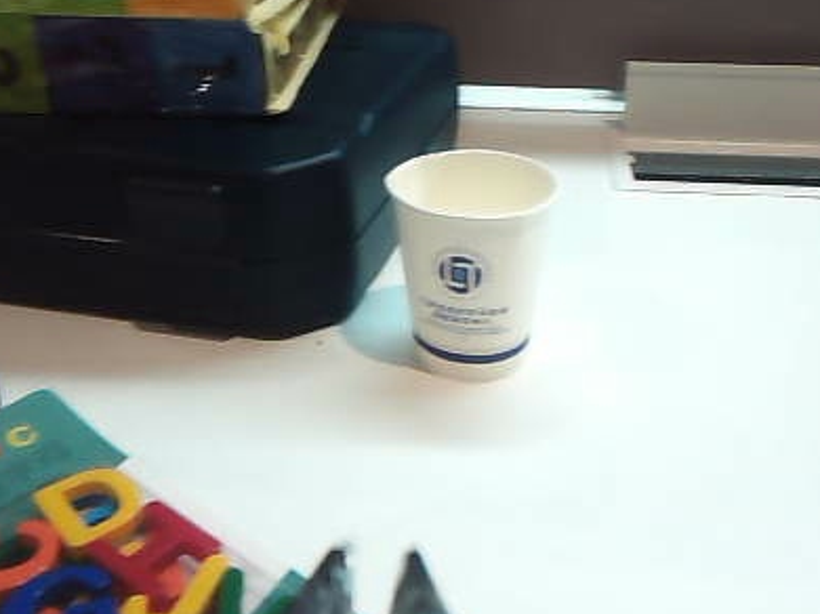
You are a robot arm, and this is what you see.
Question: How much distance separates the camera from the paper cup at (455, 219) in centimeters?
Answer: 37.8 cm

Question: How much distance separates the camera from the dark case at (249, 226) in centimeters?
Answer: 42.2 cm

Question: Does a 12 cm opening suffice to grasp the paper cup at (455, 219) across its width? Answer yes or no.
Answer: yes

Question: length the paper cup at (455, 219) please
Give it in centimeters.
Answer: 10.2 cm

